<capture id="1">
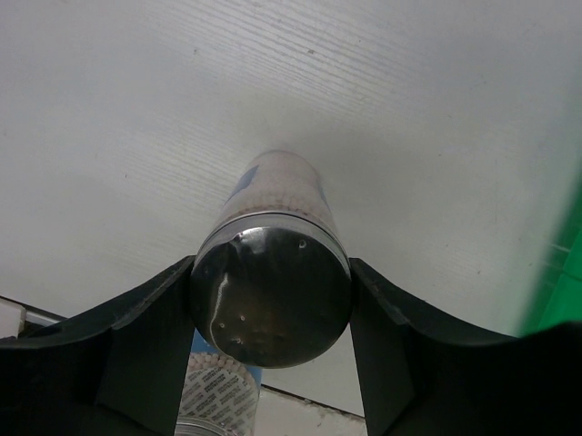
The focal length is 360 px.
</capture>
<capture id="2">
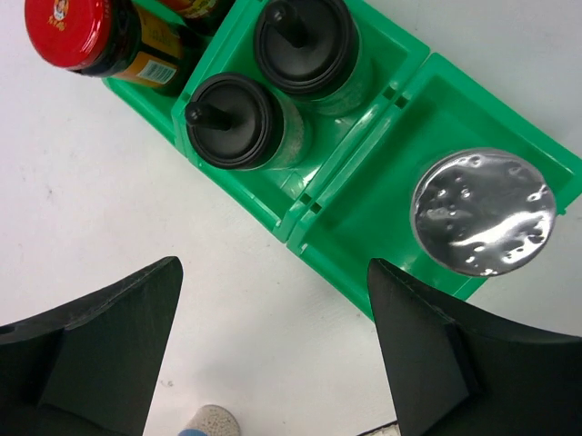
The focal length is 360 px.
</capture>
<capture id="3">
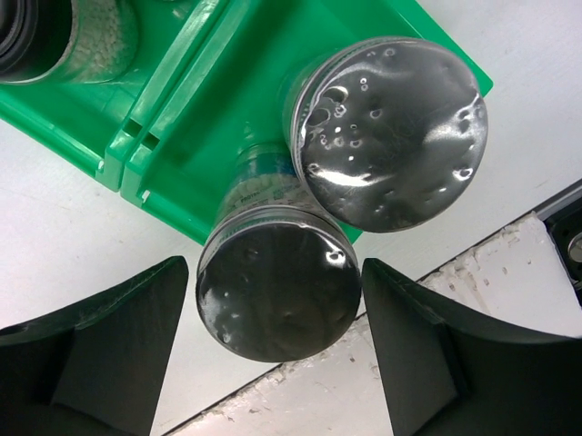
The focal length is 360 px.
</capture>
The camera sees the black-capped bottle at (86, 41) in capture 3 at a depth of 6.1 inches.
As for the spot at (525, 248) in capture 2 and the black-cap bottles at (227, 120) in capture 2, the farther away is the black-cap bottles at (227, 120) in capture 2.
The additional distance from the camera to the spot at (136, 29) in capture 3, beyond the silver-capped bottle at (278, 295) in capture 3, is 3.8 inches.
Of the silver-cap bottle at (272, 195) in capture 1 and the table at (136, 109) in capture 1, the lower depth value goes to the silver-cap bottle.
